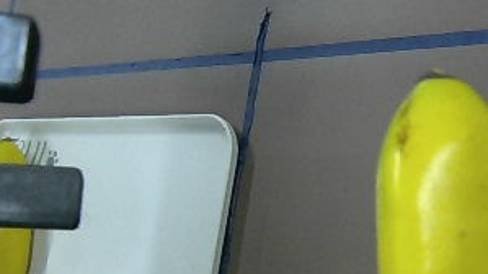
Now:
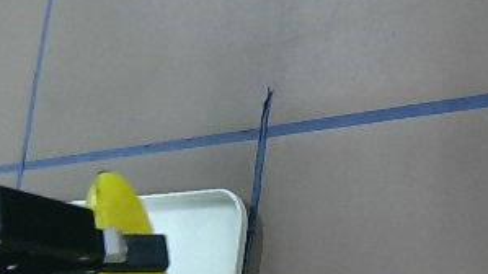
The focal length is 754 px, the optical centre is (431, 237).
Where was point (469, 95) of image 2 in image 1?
[485, 28]
